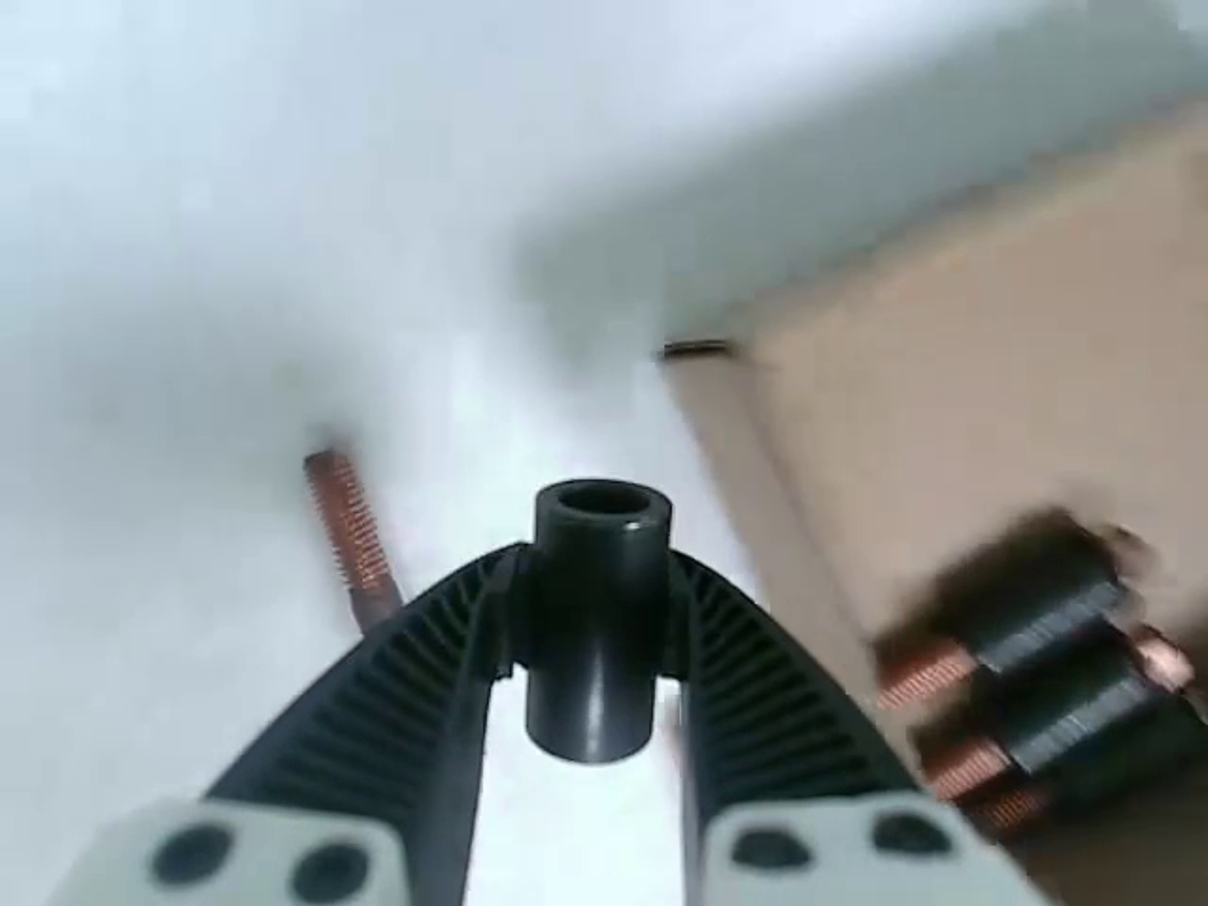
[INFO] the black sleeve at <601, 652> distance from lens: 12.5 cm
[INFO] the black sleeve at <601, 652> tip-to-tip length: 4.4 cm
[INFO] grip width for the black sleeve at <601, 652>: 2.3 cm
